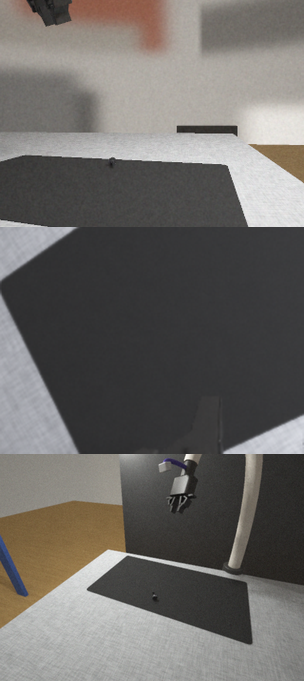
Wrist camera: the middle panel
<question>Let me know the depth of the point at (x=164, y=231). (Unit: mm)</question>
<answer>About 410 millimetres</answer>
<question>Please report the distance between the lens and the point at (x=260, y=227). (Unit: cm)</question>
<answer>About 36.4 centimetres</answer>
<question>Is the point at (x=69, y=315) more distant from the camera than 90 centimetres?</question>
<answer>No</answer>
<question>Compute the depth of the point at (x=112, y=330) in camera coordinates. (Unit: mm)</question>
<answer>About 454 millimetres</answer>
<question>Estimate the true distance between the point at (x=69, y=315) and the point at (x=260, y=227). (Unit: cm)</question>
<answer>About 25.4 centimetres</answer>
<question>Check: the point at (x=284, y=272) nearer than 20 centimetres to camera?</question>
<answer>No</answer>
